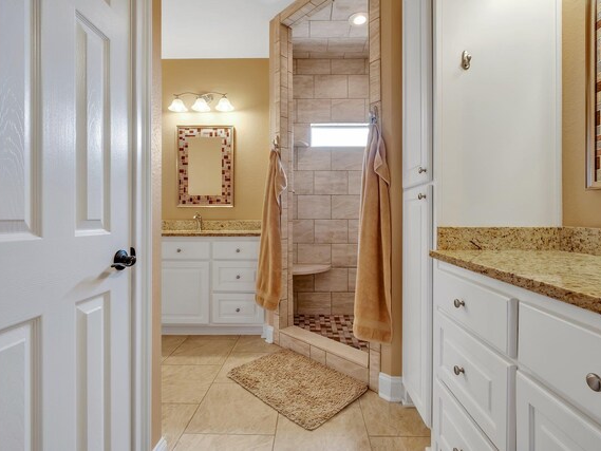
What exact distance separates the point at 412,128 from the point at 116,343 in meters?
1.56

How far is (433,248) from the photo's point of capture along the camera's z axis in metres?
1.22

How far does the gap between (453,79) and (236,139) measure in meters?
2.39

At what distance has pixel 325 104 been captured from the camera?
3.24m

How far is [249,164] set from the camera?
3143 millimetres

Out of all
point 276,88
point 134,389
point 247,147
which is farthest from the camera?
point 247,147

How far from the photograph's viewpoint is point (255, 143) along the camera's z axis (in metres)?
3.14

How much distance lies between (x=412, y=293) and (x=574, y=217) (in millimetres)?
741

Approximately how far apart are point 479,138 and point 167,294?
260cm

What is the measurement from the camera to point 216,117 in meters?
3.16

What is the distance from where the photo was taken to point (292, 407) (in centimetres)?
163

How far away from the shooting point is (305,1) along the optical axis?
2.26 metres

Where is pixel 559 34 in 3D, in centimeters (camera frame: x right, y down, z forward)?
(106, -78, 116)

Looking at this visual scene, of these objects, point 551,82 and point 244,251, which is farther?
point 244,251

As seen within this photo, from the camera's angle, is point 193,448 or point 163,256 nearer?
point 193,448

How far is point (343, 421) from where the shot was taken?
1518 mm

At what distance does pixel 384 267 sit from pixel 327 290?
167 centimetres

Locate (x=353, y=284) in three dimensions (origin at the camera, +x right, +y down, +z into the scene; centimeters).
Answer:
(59, 66, 324)

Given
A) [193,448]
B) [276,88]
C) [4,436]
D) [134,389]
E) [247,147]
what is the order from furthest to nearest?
[247,147] > [276,88] > [193,448] > [134,389] > [4,436]

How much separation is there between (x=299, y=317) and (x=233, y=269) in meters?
1.00

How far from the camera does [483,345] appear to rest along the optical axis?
32.0 inches

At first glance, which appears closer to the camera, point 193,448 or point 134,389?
point 134,389

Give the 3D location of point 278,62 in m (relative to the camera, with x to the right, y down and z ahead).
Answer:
(-0.18, -1.36, 2.45)
